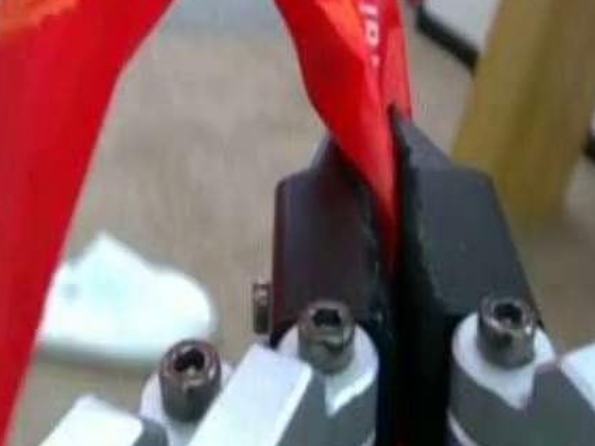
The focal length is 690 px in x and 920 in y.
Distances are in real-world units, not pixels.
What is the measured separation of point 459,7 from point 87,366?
4.278ft

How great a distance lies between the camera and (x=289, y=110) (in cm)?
118.7

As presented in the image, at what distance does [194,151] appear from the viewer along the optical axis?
0.990 m

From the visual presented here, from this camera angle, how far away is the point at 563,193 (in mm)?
1266

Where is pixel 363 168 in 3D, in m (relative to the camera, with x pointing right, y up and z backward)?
(0.012, 0.008, -0.122)

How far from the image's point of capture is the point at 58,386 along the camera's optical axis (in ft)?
2.080

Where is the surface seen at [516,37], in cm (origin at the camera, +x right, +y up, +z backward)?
(30.1, 19.3, -92.3)

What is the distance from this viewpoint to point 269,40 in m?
1.380

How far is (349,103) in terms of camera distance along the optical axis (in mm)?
120

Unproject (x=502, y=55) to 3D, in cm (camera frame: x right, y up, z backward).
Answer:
(27.9, 17.2, -91.5)

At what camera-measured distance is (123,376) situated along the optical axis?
2.168 ft

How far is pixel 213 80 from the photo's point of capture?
1.175 meters

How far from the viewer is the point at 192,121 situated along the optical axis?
104.7cm
